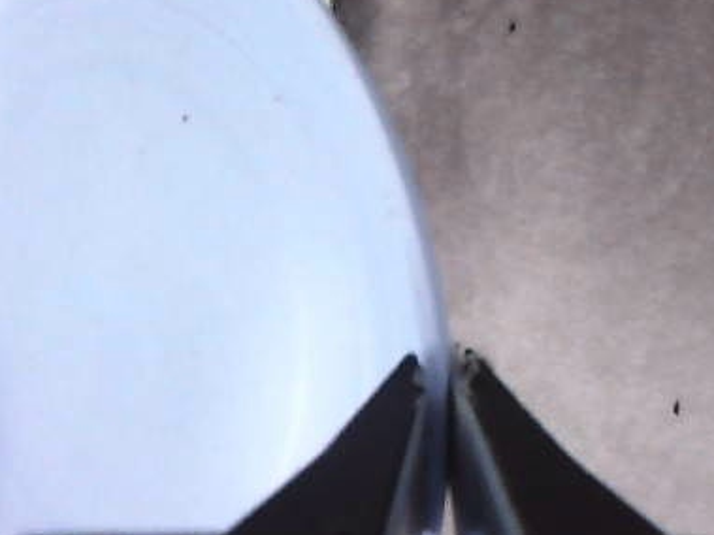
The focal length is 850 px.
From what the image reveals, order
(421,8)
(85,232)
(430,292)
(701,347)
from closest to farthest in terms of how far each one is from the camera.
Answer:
(430,292) → (85,232) → (701,347) → (421,8)

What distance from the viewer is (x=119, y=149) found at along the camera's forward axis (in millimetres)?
187

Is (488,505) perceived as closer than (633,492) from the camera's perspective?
Yes

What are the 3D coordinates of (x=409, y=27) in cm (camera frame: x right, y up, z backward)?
(2.3, 10.6, -36.7)

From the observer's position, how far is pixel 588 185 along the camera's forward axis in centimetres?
33.3

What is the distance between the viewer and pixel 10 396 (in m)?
0.216

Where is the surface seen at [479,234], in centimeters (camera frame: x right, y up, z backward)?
(5.2, 1.4, -36.0)

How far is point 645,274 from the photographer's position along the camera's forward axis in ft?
1.066

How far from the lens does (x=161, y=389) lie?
0.194 metres

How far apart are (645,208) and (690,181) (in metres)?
0.020

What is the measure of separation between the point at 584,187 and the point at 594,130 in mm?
23

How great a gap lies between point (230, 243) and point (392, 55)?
219 millimetres

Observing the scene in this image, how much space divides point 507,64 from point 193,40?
7.99 inches

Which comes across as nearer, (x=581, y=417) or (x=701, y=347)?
(x=701, y=347)

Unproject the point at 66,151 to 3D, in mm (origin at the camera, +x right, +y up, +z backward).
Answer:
(-63, 26, -194)

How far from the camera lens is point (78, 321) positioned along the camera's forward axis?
202 mm

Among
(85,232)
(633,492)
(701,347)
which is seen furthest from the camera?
(633,492)

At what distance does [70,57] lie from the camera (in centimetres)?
18.7

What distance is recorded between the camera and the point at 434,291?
5.22 inches

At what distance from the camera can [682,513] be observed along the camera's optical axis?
328 mm

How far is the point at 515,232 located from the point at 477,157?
36 mm

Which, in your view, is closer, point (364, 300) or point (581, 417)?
point (364, 300)

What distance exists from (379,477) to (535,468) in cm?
1.8
